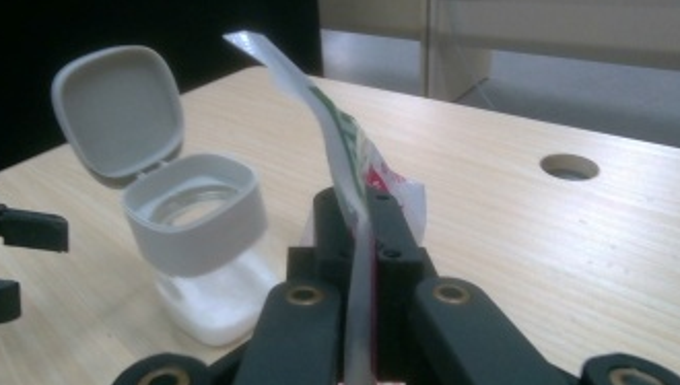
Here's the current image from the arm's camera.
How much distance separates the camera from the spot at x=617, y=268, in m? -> 0.332
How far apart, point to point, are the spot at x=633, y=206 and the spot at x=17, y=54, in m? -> 0.948
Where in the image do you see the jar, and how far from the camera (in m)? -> x=202, y=241, 0.244 metres
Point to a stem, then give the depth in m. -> Not in view.
